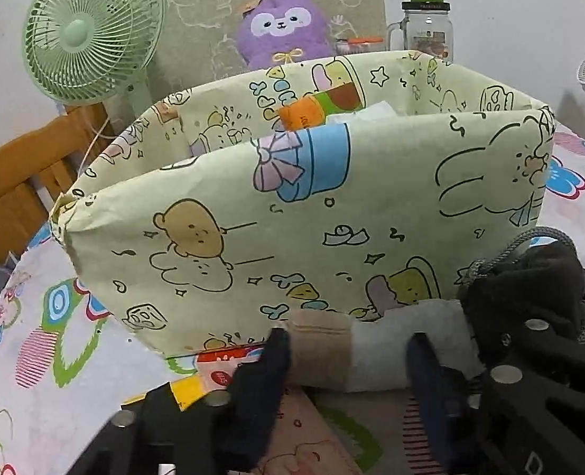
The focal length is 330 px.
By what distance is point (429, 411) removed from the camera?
6.9 centimetres

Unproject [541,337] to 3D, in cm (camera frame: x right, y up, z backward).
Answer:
(6.2, -2.5, -6.1)

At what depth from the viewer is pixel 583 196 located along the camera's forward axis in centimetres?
18.5

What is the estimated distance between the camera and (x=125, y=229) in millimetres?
98

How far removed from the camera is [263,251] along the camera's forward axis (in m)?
0.110

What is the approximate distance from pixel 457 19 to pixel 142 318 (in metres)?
0.677

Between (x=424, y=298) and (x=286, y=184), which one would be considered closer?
(x=286, y=184)

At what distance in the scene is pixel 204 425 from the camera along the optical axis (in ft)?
0.220

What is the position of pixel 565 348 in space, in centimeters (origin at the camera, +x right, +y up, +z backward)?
(6.4, -2.6, -5.4)

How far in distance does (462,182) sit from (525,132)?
0.030 meters

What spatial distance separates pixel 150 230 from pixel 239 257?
3.2 centimetres

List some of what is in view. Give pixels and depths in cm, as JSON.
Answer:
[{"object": "rolled beige-and-white cloth", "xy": [347, 351], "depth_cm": 11.6}]

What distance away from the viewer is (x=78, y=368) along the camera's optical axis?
0.170m

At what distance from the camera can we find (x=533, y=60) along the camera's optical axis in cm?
49.1

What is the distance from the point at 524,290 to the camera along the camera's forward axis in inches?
3.47

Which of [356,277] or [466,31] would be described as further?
[466,31]

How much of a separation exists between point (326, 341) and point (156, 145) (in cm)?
16.1
